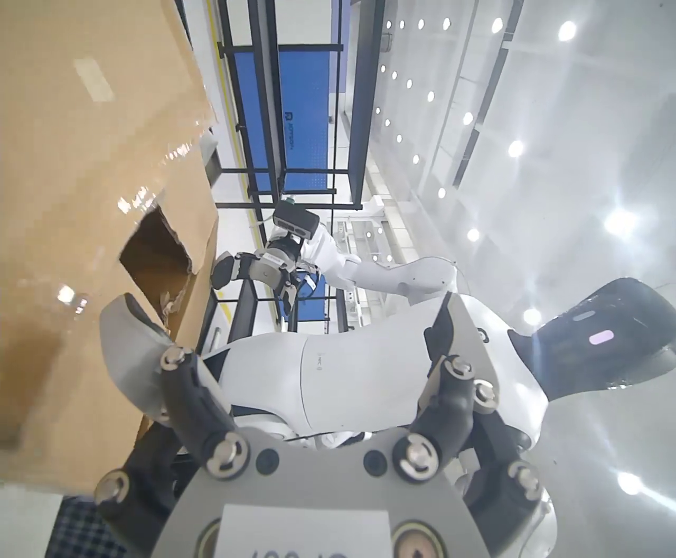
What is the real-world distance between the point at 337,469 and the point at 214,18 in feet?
10.969

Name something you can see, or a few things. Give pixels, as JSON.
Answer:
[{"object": "cardboard", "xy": [79, 185]}]

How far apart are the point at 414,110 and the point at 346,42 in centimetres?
382.3

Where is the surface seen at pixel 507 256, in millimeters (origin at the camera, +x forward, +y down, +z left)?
(4040, -456, -3026)

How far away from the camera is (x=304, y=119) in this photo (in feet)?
8.739

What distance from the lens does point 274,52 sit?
36.40 inches

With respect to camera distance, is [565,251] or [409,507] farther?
[565,251]

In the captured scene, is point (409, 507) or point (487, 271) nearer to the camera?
point (409, 507)

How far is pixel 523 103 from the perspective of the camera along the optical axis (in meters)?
3.439

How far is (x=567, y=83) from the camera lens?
285.1 centimetres

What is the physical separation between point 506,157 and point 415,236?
205.0cm

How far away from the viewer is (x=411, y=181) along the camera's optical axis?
5.687 metres

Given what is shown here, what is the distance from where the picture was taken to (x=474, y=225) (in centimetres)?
453.8

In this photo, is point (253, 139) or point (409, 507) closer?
point (409, 507)

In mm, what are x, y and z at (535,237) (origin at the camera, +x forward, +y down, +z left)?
(3613, -687, -3149)

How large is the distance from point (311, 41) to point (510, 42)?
11.215ft

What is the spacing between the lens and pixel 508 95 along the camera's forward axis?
3.610 m

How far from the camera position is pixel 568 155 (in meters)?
3.036
